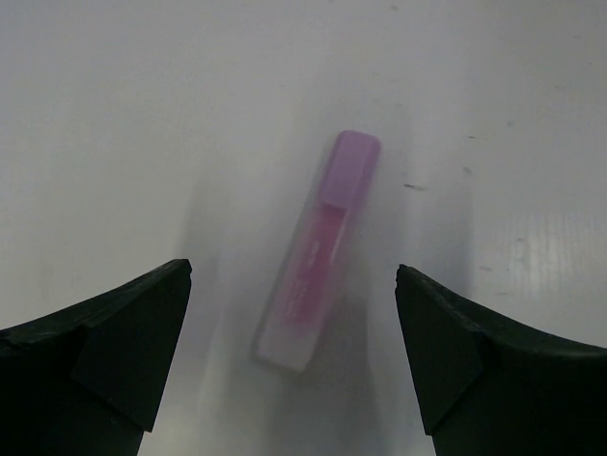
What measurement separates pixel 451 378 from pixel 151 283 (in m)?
0.090

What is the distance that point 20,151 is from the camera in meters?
0.213

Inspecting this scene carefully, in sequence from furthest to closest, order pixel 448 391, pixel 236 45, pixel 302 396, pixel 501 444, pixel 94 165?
1. pixel 236 45
2. pixel 94 165
3. pixel 302 396
4. pixel 448 391
5. pixel 501 444

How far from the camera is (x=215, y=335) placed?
17.2cm

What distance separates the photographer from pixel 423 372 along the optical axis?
0.377 ft

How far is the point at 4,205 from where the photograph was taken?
0.202m

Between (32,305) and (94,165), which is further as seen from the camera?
(94,165)

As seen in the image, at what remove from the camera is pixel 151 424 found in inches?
4.57

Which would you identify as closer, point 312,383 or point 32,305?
point 312,383

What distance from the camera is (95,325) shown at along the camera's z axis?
0.086 meters

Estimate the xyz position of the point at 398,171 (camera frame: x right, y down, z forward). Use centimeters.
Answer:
(4.8, -2.9, 19.2)

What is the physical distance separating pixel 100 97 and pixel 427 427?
234 millimetres

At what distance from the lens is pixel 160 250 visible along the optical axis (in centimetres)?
18.7

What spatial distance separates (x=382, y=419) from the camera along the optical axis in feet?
0.512

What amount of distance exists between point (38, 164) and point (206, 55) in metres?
0.113

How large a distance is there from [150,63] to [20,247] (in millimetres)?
126

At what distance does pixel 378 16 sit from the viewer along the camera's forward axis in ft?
0.741

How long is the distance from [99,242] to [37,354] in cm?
13.7

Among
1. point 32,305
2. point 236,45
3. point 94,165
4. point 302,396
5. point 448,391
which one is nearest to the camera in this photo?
point 448,391

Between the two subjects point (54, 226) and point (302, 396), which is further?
point (54, 226)

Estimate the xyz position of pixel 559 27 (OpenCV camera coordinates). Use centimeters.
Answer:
(14.6, -11.4, 21.4)

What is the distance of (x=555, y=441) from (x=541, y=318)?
0.125m

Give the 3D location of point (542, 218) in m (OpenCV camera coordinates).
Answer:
(0.114, -0.004, 0.179)
